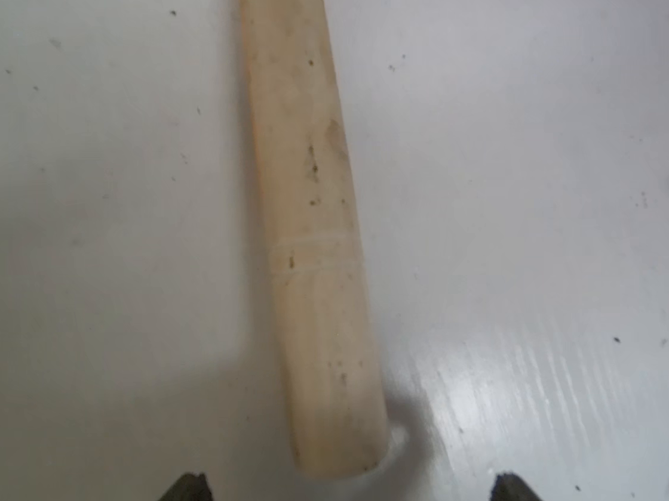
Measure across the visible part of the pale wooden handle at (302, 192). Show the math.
True size ≈ 2.1 cm
Opposite edges: (262, 198), (352, 187)
Size in pixels = √((352 - 262)² + (198 - 187)²) = 91 px
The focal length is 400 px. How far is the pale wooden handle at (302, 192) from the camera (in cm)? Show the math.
Depth = focal length · true size / size in pixels = 400 · 2.1 / 91 = 9.2 cm
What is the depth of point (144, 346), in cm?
10.3
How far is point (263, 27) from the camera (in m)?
0.094
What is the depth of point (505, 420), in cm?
12.0
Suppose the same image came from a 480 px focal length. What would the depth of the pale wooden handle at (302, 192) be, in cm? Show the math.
Depth = focal length · true size / size in pixels = 480 · 2.1 / 91 = 11.1 cm
